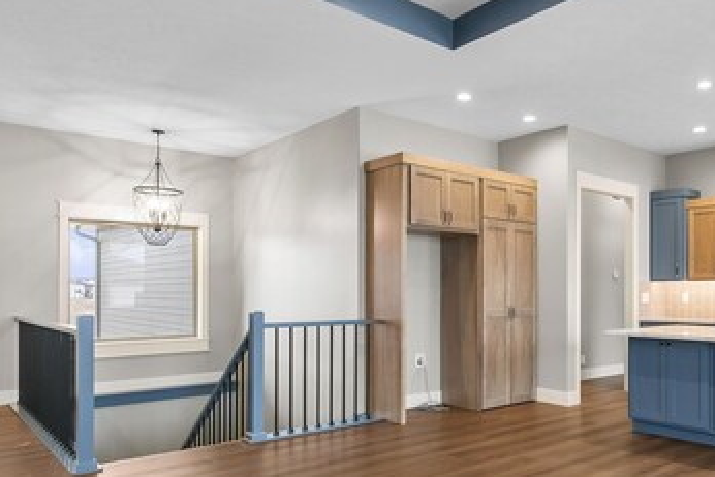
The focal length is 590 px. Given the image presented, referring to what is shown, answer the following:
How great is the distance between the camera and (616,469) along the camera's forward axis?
3688mm

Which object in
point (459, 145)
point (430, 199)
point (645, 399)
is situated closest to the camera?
point (645, 399)

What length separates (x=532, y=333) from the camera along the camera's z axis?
20.3ft

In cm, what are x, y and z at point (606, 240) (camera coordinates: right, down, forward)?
(371, 2, 827)

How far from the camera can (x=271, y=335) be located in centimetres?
764

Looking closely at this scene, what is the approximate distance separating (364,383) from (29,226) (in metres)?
4.07

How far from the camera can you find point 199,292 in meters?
8.10

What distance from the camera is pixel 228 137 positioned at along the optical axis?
7367mm

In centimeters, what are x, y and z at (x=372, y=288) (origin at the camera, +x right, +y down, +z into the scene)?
(18, 49, 576)

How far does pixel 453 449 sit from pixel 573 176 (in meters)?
3.38

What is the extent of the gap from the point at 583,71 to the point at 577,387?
329 centimetres

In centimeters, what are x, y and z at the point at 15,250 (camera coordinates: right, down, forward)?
(-354, 17, 703)

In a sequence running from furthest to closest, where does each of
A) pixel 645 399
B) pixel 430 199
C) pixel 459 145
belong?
pixel 459 145, pixel 430 199, pixel 645 399

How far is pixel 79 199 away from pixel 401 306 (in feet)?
13.7

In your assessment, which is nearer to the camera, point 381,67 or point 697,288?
point 381,67

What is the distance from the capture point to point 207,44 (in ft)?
15.3

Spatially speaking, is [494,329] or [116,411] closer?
[494,329]

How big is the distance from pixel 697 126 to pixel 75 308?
746cm

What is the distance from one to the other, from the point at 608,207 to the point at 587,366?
7.81 ft

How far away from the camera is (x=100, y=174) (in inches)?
298

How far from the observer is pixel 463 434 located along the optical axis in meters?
4.82

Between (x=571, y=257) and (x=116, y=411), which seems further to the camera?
(x=116, y=411)

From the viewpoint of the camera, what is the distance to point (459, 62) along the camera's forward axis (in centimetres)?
467
